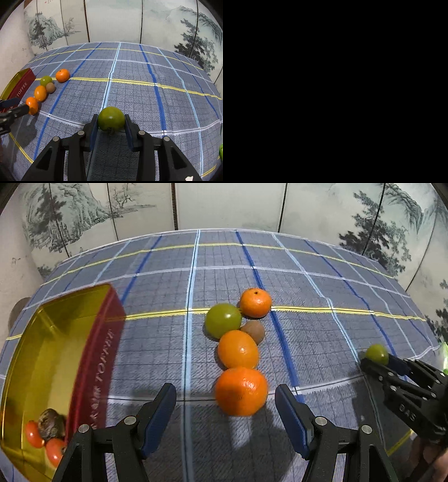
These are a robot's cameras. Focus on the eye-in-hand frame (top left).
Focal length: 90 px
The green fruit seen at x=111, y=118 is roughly 1.4 in across.
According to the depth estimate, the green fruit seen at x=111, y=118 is 3.9 in from the camera.
